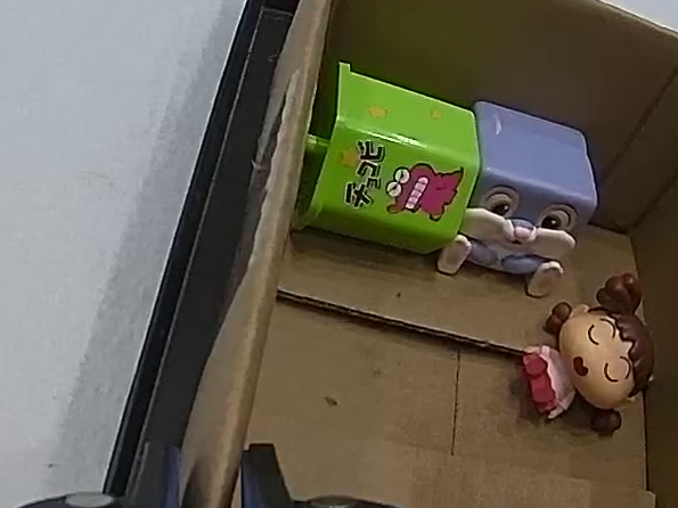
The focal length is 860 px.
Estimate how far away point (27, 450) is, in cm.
23.7
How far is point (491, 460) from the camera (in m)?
0.238
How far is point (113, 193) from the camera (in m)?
0.286
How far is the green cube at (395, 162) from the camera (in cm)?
26.5
